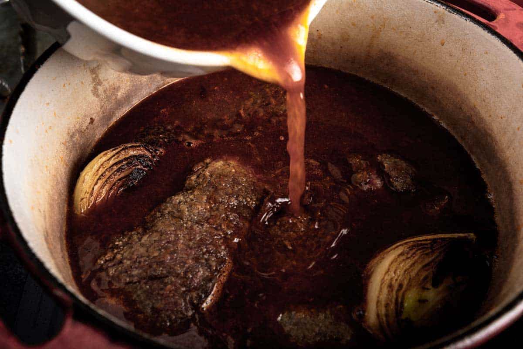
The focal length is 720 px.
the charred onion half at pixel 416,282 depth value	35.7 centimeters
